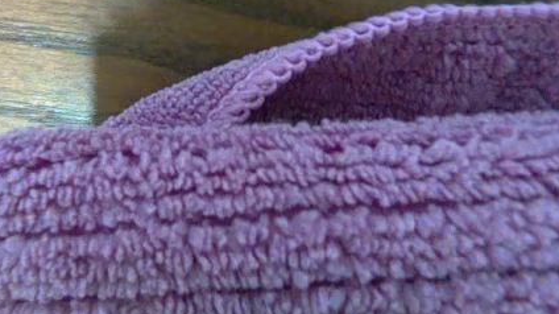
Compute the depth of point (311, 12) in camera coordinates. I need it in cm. Approx. 7.6 cm.
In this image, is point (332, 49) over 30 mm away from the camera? Yep.
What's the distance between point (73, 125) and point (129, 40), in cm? Approx. 2.0 cm.
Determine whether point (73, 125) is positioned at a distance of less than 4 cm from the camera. Nope.
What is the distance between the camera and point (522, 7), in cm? Approx. 6.9 cm.
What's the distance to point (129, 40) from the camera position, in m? Approx. 0.076 m.
